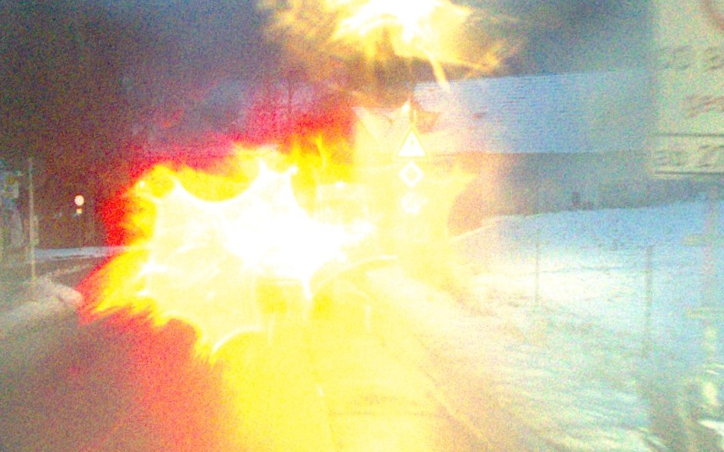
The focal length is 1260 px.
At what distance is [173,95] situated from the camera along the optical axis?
59.4 metres

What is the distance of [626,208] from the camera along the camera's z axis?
8445 millimetres

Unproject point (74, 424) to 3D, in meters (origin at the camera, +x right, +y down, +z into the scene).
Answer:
(-2.20, 1.44, 9.54)

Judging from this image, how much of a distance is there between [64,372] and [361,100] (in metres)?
14.6

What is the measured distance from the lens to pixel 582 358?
47.3 feet

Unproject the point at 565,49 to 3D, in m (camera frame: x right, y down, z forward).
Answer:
(1.35, -1.12, 8.45)

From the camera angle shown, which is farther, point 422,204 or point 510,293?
point 422,204

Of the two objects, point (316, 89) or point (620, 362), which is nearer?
point (620, 362)

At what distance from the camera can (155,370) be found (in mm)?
13071

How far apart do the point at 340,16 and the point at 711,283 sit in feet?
31.3

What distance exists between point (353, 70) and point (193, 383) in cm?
1580

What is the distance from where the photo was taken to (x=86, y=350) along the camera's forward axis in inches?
602

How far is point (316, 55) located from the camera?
26.8m

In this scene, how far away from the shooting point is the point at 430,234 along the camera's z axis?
27005 mm

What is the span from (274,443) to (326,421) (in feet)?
2.96

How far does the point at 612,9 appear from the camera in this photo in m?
8.38

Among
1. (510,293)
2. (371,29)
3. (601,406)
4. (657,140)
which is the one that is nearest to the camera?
(657,140)

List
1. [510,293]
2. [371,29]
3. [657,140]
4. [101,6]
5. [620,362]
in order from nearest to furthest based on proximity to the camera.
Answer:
[657,140]
[620,362]
[510,293]
[371,29]
[101,6]

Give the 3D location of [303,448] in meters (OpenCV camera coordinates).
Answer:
(-0.40, 1.44, 8.58)

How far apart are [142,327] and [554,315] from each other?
620 centimetres

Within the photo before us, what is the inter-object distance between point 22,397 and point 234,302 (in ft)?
33.7

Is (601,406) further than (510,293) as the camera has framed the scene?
No

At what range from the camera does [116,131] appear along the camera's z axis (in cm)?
6164
